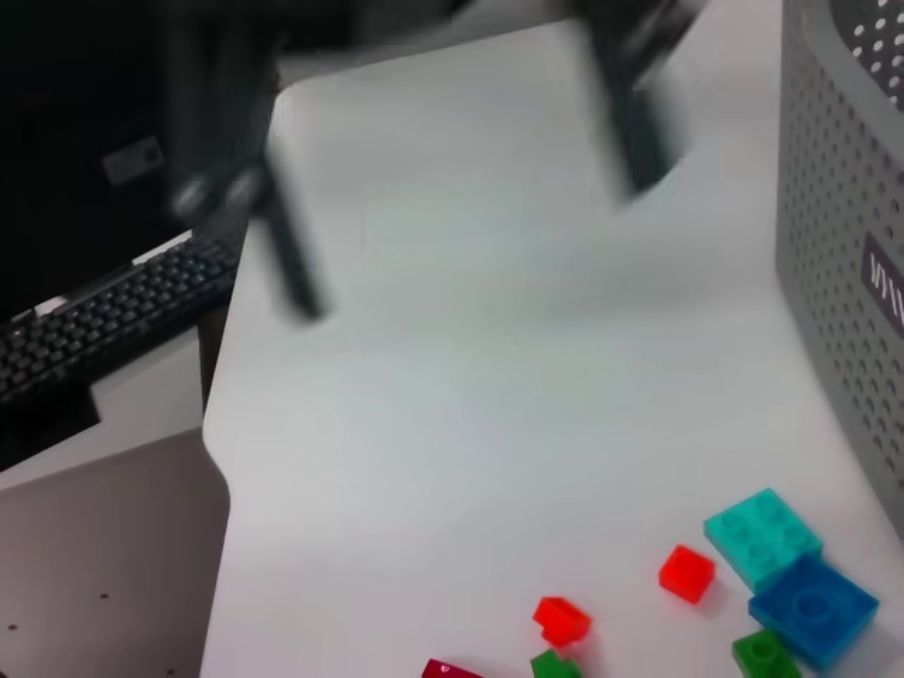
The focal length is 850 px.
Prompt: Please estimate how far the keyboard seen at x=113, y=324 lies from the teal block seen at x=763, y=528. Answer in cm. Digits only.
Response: 71.6

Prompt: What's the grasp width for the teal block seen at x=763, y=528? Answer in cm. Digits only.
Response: 3.2

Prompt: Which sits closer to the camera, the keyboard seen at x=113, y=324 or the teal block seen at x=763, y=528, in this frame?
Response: teal block

